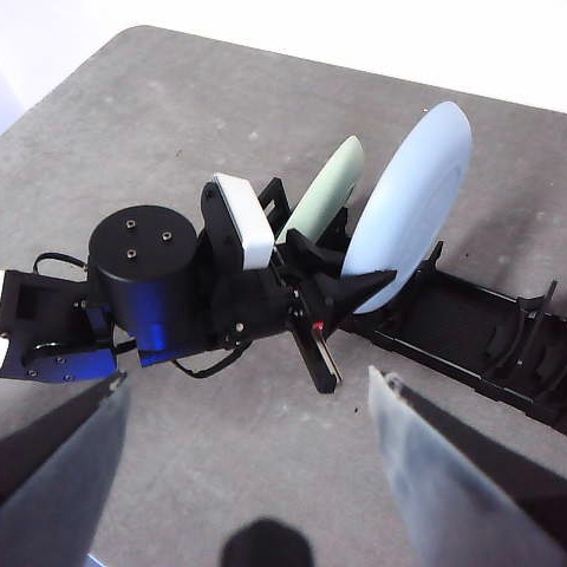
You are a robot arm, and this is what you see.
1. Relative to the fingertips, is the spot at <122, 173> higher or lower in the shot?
higher
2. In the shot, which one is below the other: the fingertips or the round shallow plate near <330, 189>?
the fingertips
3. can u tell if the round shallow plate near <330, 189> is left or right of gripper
right
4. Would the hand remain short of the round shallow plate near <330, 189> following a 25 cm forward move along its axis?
yep
